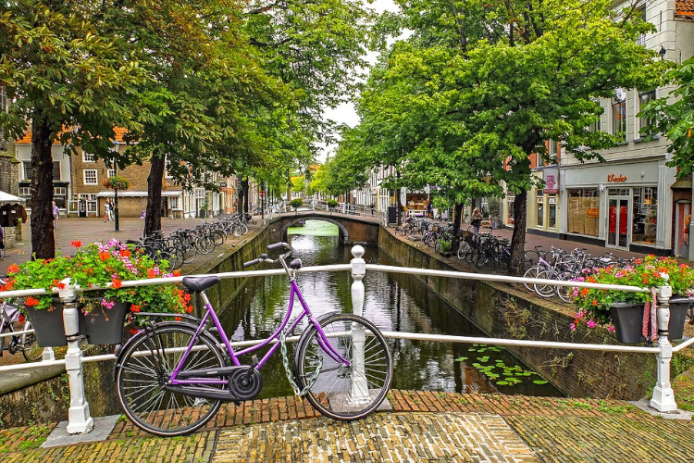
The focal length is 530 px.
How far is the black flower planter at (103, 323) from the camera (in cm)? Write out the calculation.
Edges: (79, 311), (128, 311)
Actual span ≈ 33.6 cm
Apparent span = 128 - 79 = 49 px
Depth = focal length × actual span / apparent span = 530 × 33.6 / 49 = 363.4 cm
